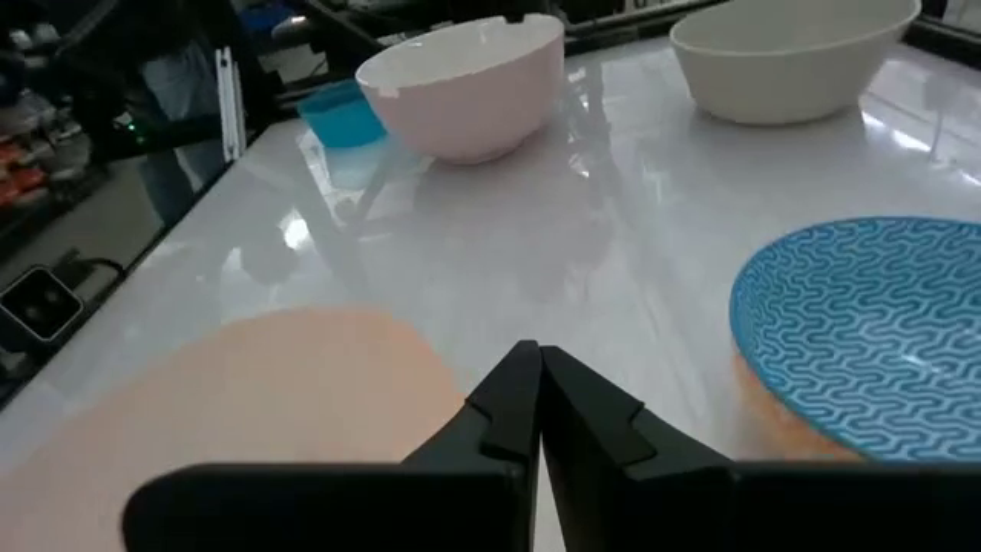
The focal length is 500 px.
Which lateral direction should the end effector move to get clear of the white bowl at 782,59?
left
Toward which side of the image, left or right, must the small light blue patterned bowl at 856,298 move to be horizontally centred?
left
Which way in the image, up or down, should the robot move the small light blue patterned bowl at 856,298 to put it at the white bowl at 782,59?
up
